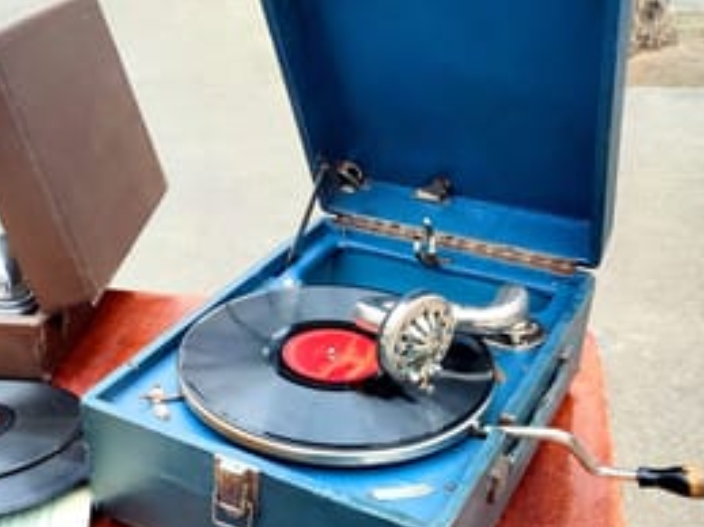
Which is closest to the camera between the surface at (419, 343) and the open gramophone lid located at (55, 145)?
I'd say the surface at (419, 343).

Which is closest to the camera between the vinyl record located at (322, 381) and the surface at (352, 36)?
I'd say the vinyl record located at (322, 381).

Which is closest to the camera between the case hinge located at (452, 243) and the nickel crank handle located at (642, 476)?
I'd say the nickel crank handle.

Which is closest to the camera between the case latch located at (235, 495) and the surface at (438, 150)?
I'd say the case latch located at (235, 495).

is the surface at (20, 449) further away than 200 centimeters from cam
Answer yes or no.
No.

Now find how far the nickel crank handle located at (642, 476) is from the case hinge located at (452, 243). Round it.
The distance is about 0.44 meters.

